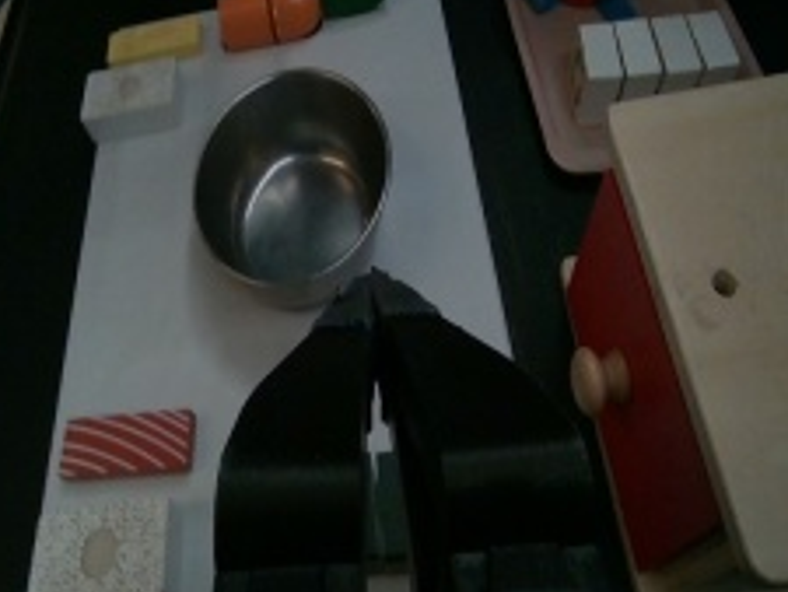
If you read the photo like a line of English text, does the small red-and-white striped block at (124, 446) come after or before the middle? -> before
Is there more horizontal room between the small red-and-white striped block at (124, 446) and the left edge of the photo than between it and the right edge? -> no
